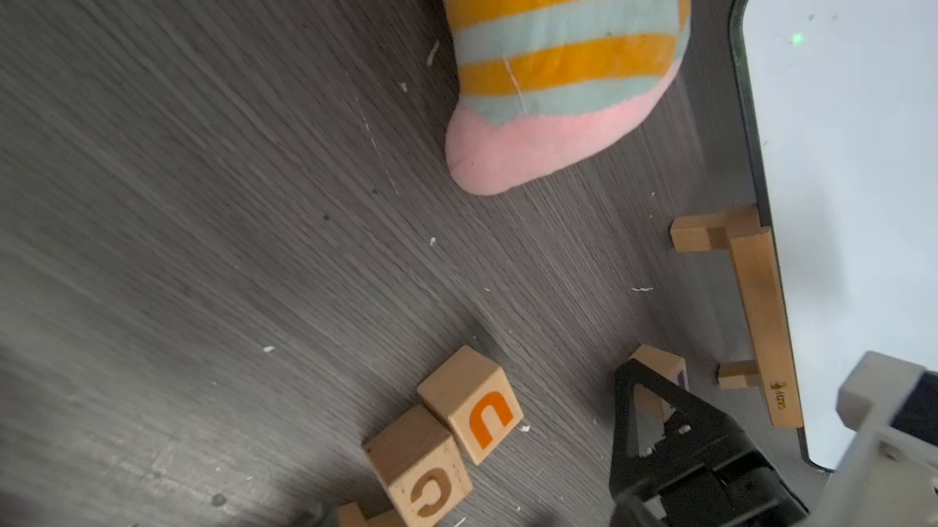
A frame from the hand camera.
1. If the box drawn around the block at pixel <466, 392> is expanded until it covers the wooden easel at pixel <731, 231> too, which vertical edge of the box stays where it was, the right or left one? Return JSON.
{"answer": "left"}
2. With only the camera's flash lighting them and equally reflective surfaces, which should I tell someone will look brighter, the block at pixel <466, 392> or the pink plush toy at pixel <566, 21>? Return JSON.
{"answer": "the pink plush toy"}
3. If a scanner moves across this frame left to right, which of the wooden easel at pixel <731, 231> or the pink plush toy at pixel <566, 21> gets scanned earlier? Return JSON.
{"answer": "the pink plush toy"}
